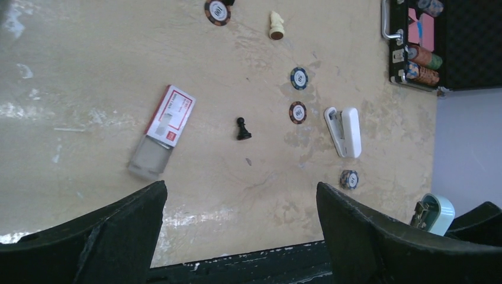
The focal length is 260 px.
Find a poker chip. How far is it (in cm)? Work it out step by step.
Location: (297, 109)
Edges: (297, 101), (297, 123)
Span in pixels = 123 - 101 = 22 px
True span ≈ 3.9 cm
Distance from the camera = focal length · true span / span in pixels = 260 · 3.9 / 22 = 46.1 cm
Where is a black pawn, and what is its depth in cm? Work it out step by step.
Location: (244, 135)
Edges: (244, 119), (244, 139)
Span in pixels = 139 - 119 = 20 px
True span ≈ 2.9 cm
Distance from the camera = focal length · true span / span in pixels = 260 · 2.9 / 20 = 37.7 cm
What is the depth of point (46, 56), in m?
0.25
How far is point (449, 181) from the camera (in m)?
0.75
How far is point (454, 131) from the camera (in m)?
0.76
